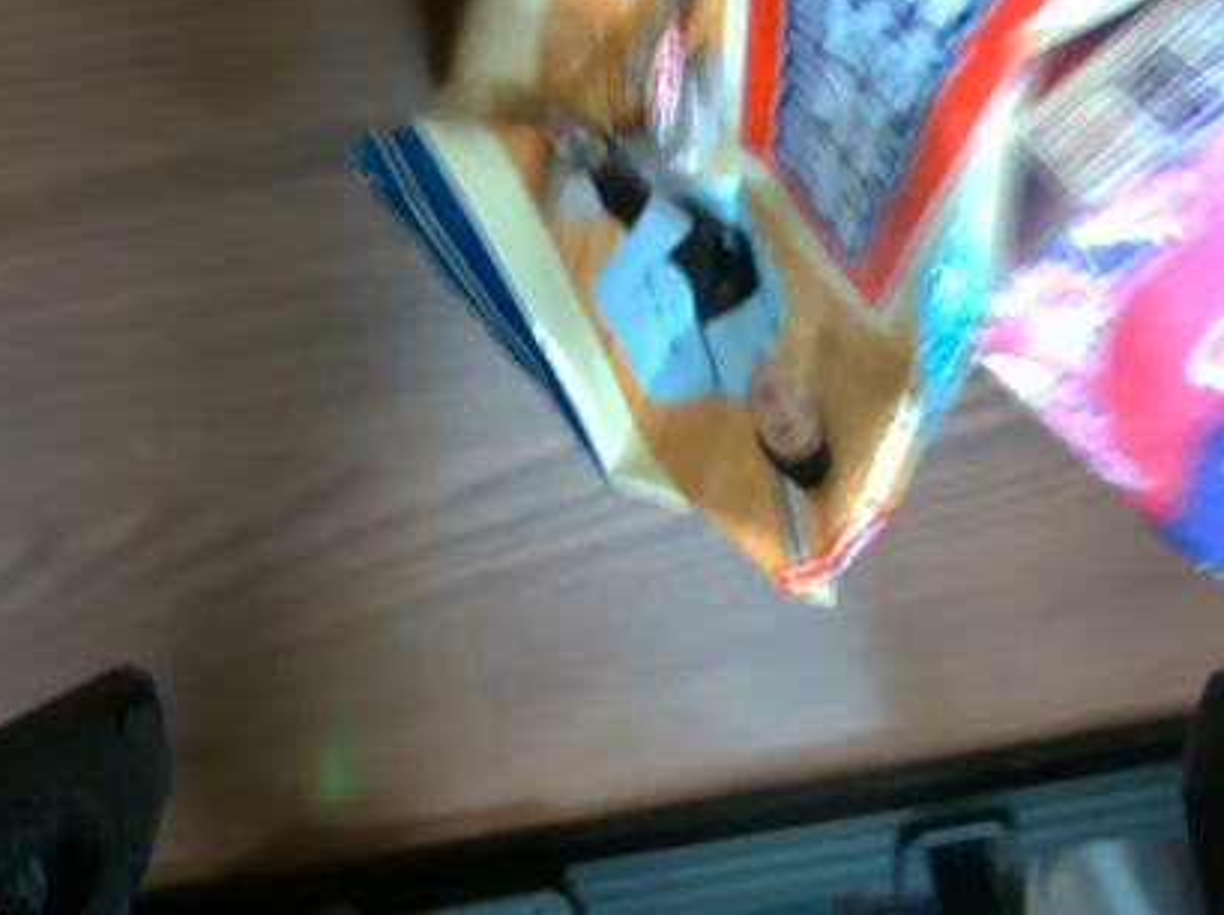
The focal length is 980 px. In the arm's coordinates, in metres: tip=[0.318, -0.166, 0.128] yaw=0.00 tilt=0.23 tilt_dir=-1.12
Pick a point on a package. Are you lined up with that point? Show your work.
Package: at (692, 180)
Going straight down, the gripper lands at: (605, 259)
Error right in the image ~ 0.017 m
Error up in the image ~ 0.004 m
Image right, in the arm's axes = (cos(yaw), sin(yaw)) = (cos(0.00), sin(0.00)) = (1.000, 0.000)
Image up, in the arm's axes = (-sin(yaw), cos(yaw)) = (0.000, 1.000)
Move = error right * image right + error up * image up = 0.017 * (1.000, 0.000) + 0.004 * (0.000, 1.000) = (0.017, 0.004) m
Goal = tip + move = (0.318, -0.166) + (0.017, 0.004) = (0.335, -0.162) m
Length of the move = sqrt(0.017**2 + 0.004**2) = 0.017 m
Lined up (within 0.02 m)? 0.017 < 0.02, so yes
